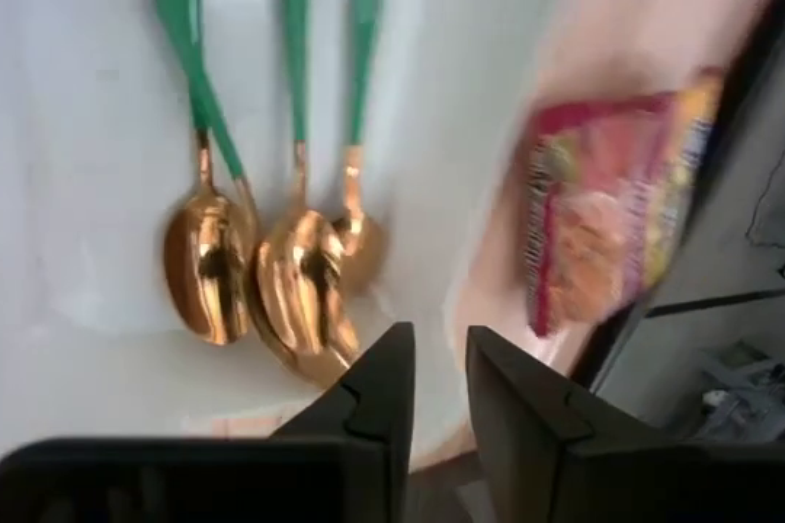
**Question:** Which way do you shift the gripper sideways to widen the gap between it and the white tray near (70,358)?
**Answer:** right

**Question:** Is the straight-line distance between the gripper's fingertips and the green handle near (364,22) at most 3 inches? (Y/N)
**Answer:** N

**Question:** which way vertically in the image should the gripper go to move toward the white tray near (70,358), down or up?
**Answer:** down

